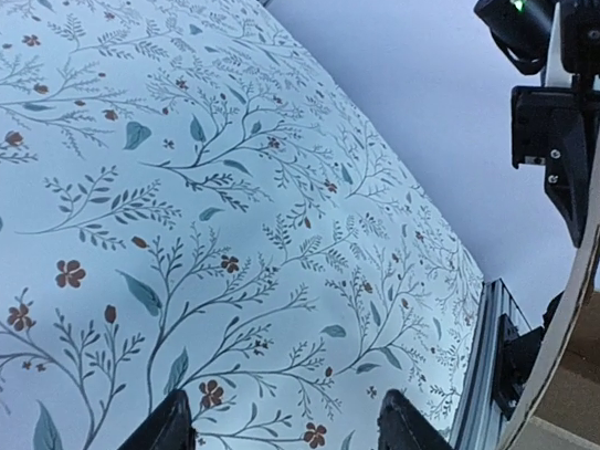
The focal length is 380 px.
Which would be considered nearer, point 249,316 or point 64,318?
point 64,318

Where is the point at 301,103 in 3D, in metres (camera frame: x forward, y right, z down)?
(0.464, 0.002, -0.155)

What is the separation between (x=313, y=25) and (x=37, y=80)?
23.09 inches

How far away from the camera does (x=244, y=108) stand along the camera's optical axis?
36.4cm

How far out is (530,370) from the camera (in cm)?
41.3

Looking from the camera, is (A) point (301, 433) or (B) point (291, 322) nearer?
(A) point (301, 433)

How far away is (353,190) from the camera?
421 millimetres

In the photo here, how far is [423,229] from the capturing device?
19.87 inches

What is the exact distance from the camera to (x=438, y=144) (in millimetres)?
618

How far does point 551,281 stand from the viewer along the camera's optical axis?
57.9cm

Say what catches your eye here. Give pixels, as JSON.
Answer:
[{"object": "box", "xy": [598, 388]}]

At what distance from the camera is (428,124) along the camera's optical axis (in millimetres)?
616

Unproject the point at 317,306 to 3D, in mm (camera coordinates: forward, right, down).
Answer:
(275, 13, 61)

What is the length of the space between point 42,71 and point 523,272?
738mm

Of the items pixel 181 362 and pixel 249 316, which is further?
pixel 249 316

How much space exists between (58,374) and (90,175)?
0.120 metres

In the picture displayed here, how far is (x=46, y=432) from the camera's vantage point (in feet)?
0.382

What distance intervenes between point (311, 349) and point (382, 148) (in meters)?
0.407
